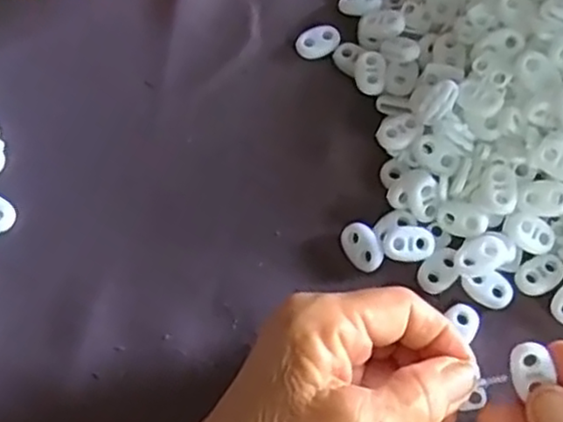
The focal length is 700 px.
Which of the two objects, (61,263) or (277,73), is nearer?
(61,263)

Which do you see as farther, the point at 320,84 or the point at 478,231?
the point at 320,84

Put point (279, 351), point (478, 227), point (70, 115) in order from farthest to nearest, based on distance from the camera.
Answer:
point (70, 115) > point (478, 227) > point (279, 351)

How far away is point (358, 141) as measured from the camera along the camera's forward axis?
13.00 inches

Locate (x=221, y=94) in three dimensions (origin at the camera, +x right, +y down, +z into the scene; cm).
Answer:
(-2.9, -5.7, 34.6)

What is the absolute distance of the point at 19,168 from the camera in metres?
0.34

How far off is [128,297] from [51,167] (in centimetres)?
7.6

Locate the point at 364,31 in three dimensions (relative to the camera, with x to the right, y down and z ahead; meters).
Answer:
(0.041, -0.089, 0.347)

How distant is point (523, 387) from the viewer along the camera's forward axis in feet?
0.82

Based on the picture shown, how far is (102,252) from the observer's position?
317 millimetres

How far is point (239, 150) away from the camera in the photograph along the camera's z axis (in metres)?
0.34

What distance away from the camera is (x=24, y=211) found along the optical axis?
32.7cm

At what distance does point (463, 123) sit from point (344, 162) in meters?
0.06

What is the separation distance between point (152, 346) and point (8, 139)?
0.415ft

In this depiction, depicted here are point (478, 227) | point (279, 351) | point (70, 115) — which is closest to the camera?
point (279, 351)

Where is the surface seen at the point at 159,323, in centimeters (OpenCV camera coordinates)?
(-5.2, 4.9, 30.4)

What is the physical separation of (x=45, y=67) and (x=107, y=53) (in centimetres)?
3.2

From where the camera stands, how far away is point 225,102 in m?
0.34

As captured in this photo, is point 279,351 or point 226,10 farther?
point 226,10

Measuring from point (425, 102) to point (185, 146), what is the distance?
0.11 meters

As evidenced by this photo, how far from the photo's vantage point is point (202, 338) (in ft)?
0.98

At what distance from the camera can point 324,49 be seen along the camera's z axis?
35.0 cm

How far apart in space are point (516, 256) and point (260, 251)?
0.11 m
